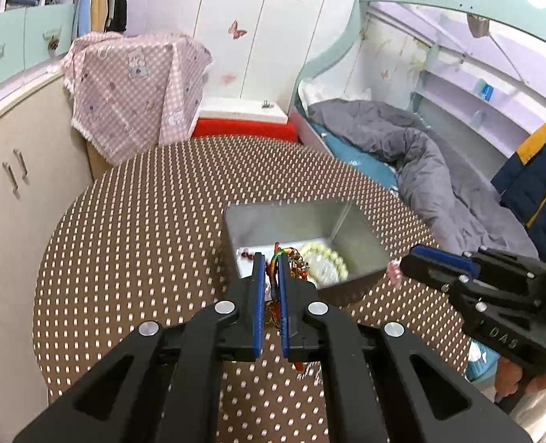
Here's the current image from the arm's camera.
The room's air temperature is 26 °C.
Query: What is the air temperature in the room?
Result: The air temperature in the room is 26 °C.
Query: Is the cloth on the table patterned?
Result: Yes, the cloth on the table has a small pale pattern.
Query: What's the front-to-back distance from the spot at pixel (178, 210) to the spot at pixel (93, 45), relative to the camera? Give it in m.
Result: 0.298 metres
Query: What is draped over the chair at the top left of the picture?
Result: A pink and white checked cloth
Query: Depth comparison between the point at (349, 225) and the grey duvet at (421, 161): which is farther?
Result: the grey duvet
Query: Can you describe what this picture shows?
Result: A black gripper is held over an open grey box with beaded jewellery in and around it, on a brown cloth with a small pale pattern, with a bed in the background.
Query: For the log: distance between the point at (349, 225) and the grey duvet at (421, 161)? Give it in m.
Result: 0.888 metres
